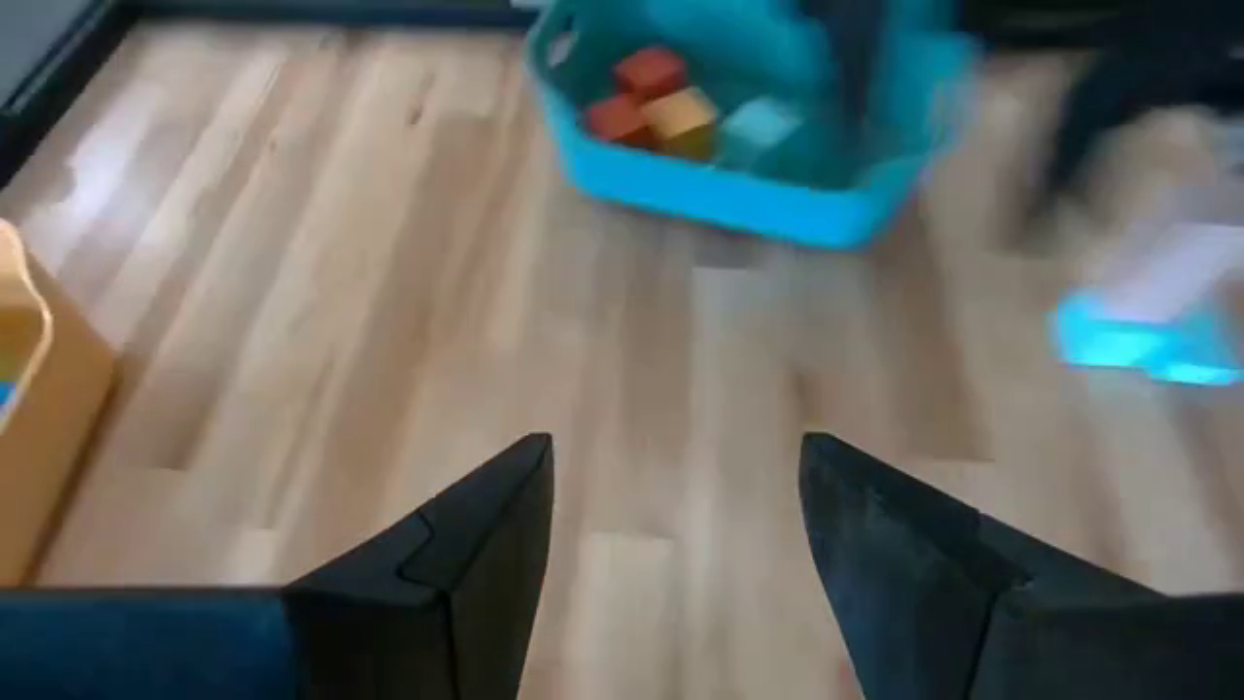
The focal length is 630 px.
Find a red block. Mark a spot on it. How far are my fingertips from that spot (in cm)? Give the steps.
Where the fingertips would meet: at (684, 465), depth ≈ 11.0 cm
Red block: at (650, 76), depth ≈ 37.0 cm
Ahead = object depth − fingertip depth = 37.0 − 11.0 = 26.0 cm
Right of the fingertips ≈ 0.4 cm
Down from the fingertips ≈ -18.3 cm
Total distance = √(ahead² + right² + down²) = √(26.0² + 0.4² + (-18.3)²) = 31.8 cm
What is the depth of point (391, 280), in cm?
33.4
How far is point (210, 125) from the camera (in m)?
0.40
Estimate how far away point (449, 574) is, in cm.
6.0
